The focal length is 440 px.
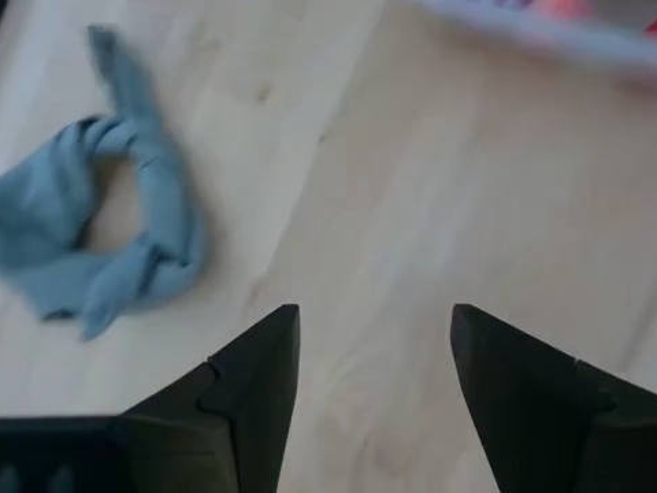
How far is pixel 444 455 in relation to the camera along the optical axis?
0.228m

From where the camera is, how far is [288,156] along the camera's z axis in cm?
27.0

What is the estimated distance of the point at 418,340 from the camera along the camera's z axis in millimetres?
237

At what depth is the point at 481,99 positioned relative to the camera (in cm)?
23.7

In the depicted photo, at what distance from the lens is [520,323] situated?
222mm

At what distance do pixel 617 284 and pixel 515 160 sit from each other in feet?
0.257

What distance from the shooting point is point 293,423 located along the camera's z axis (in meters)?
0.255

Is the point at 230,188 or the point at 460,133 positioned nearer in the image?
the point at 460,133

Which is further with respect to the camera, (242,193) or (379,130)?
(242,193)

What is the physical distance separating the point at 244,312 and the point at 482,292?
13.9 centimetres

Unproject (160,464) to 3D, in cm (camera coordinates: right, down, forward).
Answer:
(-1.6, 2.0, 4.1)

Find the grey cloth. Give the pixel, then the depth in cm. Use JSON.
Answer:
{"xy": [89, 259], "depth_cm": 27.2}

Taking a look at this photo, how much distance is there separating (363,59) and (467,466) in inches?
9.10

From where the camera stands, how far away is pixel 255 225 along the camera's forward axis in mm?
273

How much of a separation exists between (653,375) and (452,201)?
12.6 cm

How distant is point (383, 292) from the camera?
24.5cm

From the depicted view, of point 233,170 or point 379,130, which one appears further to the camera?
point 233,170

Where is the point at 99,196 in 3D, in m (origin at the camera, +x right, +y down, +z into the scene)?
(-0.159, -0.035, 0.310)
